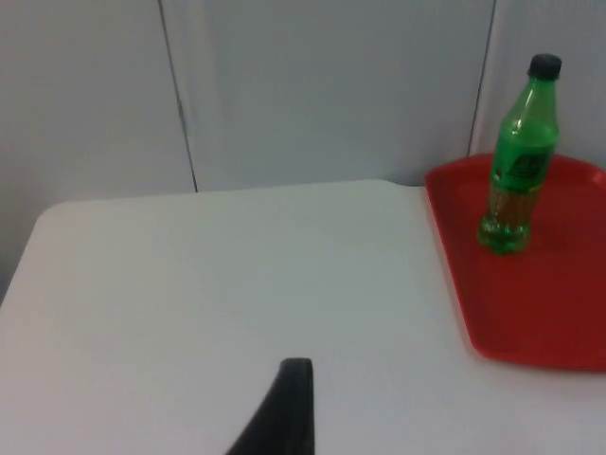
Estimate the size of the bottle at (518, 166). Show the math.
Physical span ≈ 23.7 cm
Edges: (493, 251), (552, 55)
Span in the image = √((552 − 493)² + (251 − 55)²) = 205 px
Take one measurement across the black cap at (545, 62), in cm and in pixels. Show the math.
Physical span ≈ 2.4 cm
Edges: (542, 78), (548, 54)
Span in the image = √((548 − 542)² + (78 − 54)²) = 25 px
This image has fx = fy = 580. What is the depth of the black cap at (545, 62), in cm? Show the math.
Depth = focal length × physical span / span in the image = 580 × 2.4 / 25 = 55.7 cm
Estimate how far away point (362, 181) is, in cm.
84.4
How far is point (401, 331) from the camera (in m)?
0.620
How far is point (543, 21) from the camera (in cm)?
72.3
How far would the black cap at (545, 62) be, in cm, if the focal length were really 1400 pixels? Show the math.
Depth = focal length × physical span / span in the image = 1400 × 2.4 / 25 = 134.4 cm
